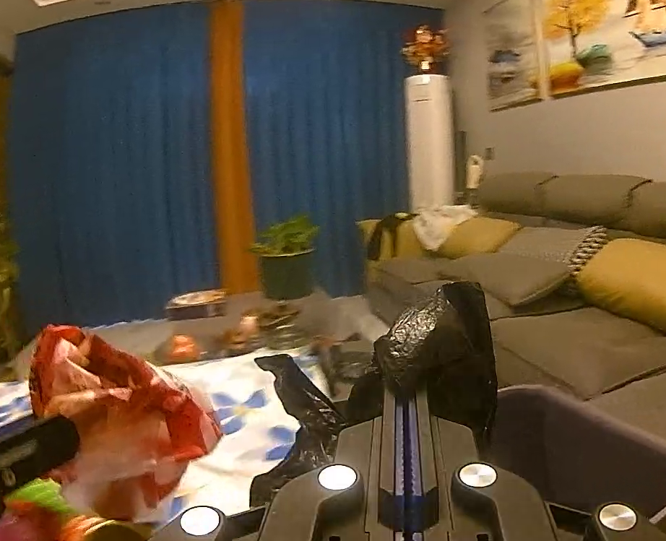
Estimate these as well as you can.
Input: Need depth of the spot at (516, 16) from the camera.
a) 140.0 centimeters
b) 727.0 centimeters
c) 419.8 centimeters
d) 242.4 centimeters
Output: d
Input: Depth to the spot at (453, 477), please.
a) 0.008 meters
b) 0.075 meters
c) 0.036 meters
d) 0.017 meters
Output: b
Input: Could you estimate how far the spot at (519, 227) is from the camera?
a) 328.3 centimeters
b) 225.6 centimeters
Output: b
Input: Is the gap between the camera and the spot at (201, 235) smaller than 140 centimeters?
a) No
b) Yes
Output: a
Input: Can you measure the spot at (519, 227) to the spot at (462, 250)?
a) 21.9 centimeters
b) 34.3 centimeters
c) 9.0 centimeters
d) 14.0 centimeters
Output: b
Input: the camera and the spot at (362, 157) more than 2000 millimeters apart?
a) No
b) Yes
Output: b
